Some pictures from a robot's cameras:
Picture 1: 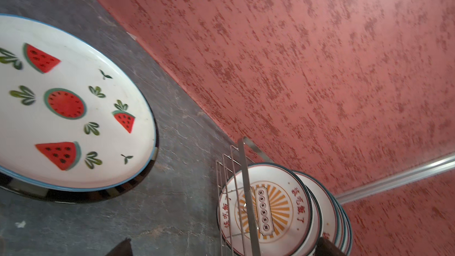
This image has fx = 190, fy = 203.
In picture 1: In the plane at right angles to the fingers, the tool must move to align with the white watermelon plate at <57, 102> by 0.187 m left and 0.033 m up.
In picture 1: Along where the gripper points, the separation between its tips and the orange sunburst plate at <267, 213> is 0.197 m.
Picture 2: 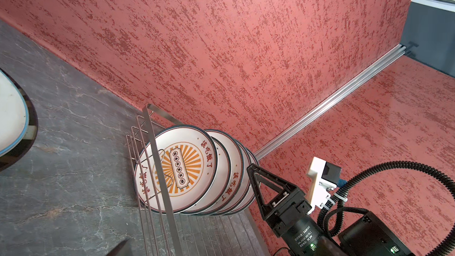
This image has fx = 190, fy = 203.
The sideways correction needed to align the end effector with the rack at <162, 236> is 0.120 m left.
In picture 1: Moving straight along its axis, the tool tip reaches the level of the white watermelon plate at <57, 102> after 0.148 m.
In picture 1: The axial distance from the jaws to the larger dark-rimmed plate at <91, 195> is 0.095 m.
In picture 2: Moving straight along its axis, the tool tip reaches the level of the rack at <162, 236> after 0.193 m.
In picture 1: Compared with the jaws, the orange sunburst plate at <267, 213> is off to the right.
